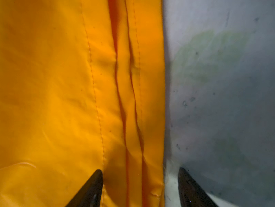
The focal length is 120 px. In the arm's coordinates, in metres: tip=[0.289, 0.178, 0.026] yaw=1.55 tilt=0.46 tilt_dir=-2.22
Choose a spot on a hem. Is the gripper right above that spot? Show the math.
Hem: pixel (131, 107)
Spot straight below the gripper: (137, 171)
Error right in the picture ≈ -0.005 m
Error up in the picture ≈ 0.050 m
Picture right, in the arm's axes = (cos(yaw), sin(yaw)) = (cos(1.55), sin(1.55)) = (0.021, 1.000)
Picture up, in the arm's axes = (-sin(yaw), cos(yaw)) = (-1.000, 0.021)
Move = error right × picture right + error up × picture up = -0.005 × (0.021, 1.000) + 0.050 × (-1.000, 0.021) = (-0.050, -0.004) m
Target = tip + move = (0.289, 0.178) + (-0.050, -0.004) = (0.239, 0.174) m
Distance to move = √((-0.050)² + (-0.004)²) = 0.050 m
Lined up (within 0.02 m)? 0.050 ≥ 0.02, so no
